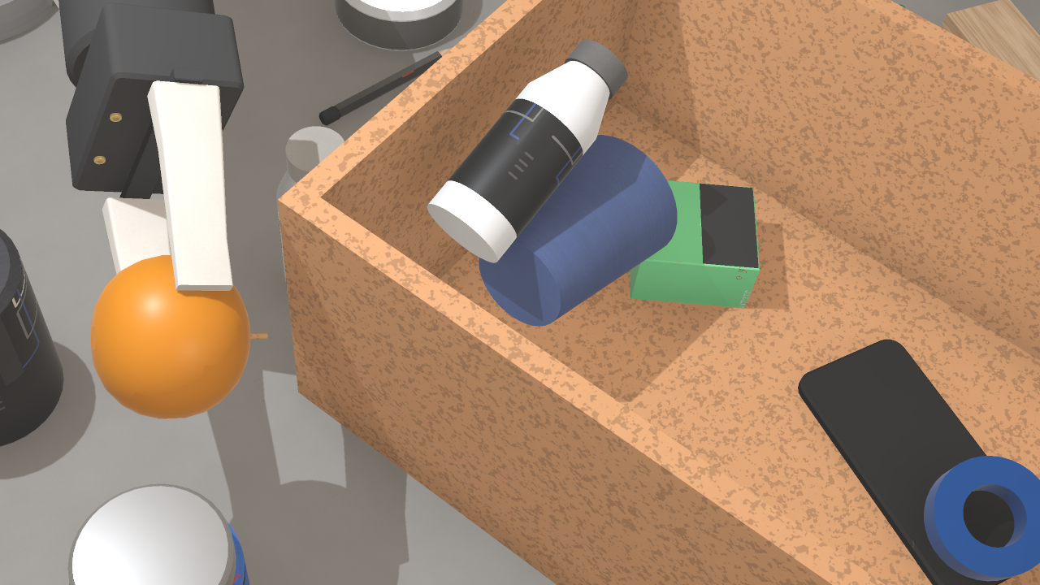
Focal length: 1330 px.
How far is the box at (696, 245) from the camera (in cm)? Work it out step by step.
Real size ≈ 7.0 cm
Edge pixels: (692, 303), (702, 183)
Apparent size = √((702 - 692)² + (303 - 183)²) = 120 px
Distance = focal length · real size / apparent size = 1330 · 7.0 / 120 = 77.6 cm
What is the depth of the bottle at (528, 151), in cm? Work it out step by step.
Real size ≈ 12.1 cm
Edge pixels: (456, 241), (610, 51)
Apparent size = √((610 - 456)² + (241 - 51)²) = 245 px
Distance = focal length · real size / apparent size = 1330 · 12.1 / 245 = 65.7 cm
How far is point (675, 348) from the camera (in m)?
0.757
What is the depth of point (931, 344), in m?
0.774
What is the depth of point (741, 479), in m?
0.714
